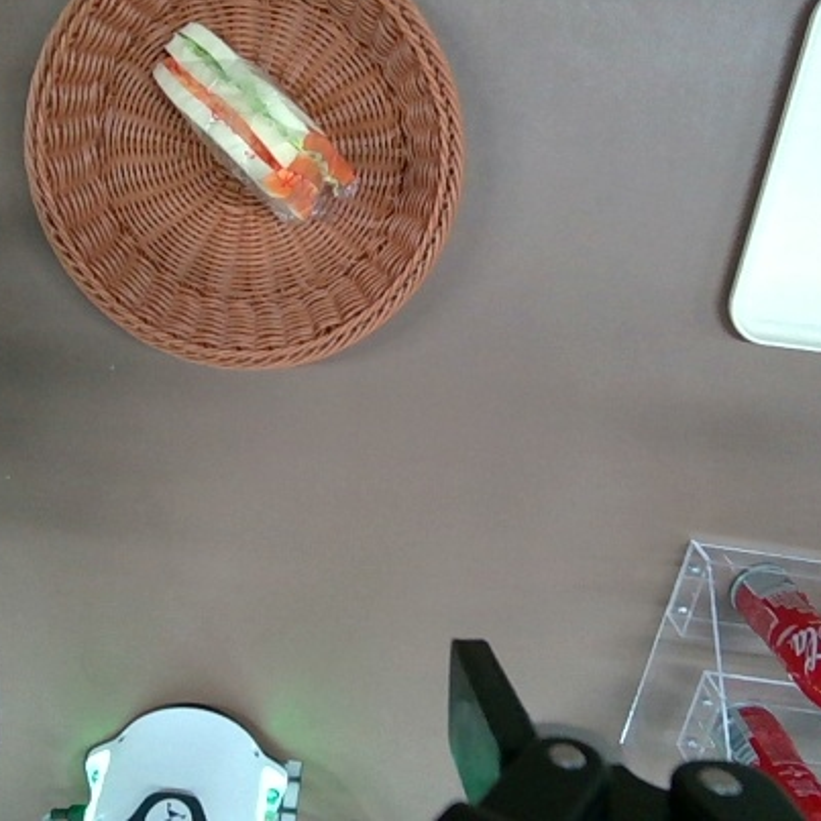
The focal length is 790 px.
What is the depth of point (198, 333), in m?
0.571
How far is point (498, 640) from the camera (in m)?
0.703
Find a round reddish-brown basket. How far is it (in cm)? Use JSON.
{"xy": [115, 231], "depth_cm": 57.4}
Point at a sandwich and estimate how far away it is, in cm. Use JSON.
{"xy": [249, 125], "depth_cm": 46.4}
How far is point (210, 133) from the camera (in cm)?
47.8
